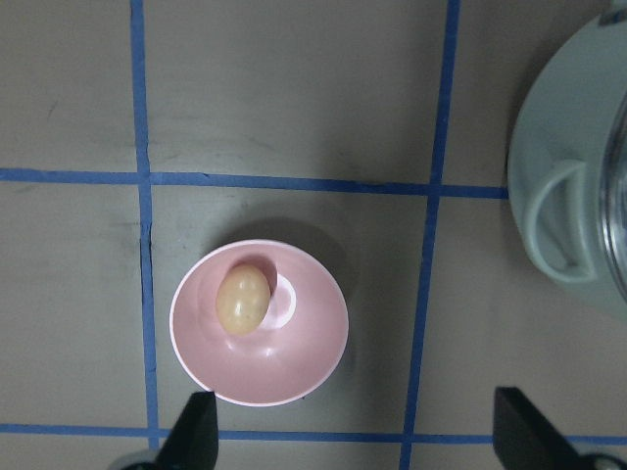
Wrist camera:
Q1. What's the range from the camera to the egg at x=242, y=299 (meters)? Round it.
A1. I'd say 0.35 m.

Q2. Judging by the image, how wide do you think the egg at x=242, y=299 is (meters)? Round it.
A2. Approximately 0.04 m.

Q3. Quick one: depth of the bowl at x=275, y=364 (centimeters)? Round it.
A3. Its depth is about 38 cm.

